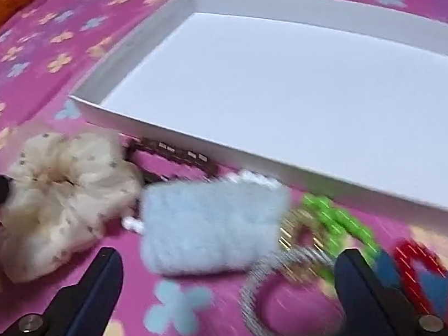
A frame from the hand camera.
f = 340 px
<question>Teleop here, how wide is the light blue fluffy scrunchie so I can set the jaws? [centimeters] Number only.</question>
<answer>4.7</answer>
<question>How long is the light blue fluffy scrunchie in actual size? [centimeters] Number only.</question>
<answer>7.1</answer>
<question>Which is at less depth: the light blue fluffy scrunchie or the white tray near <374, 108>?</question>
<answer>light blue fluffy scrunchie</answer>
